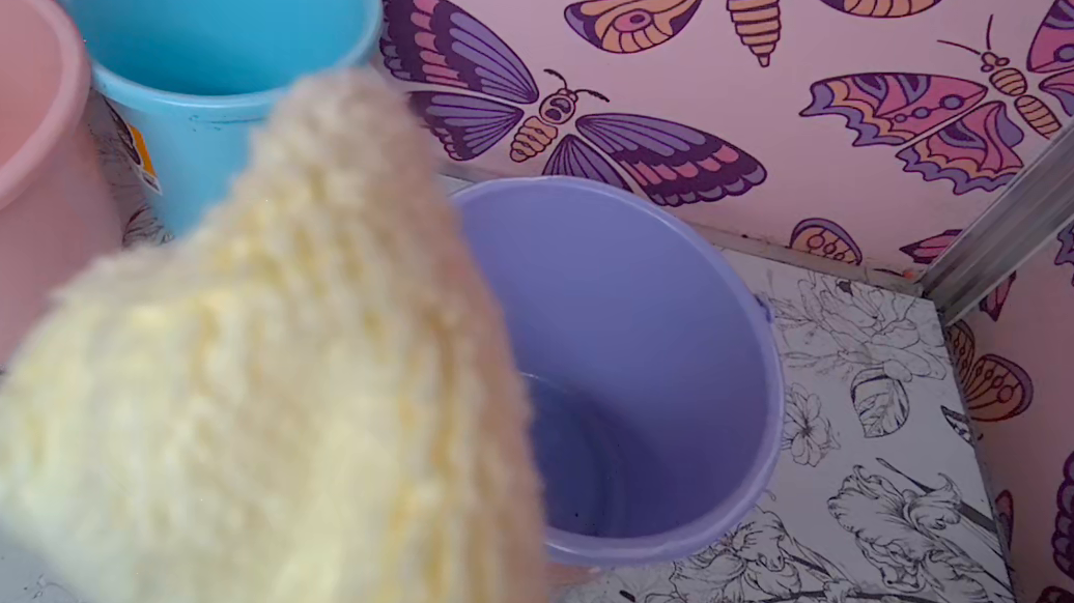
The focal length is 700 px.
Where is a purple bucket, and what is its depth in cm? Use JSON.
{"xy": [633, 318], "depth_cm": 44.9}
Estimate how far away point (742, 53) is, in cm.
55.1
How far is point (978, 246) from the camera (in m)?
0.603
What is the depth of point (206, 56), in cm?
57.6
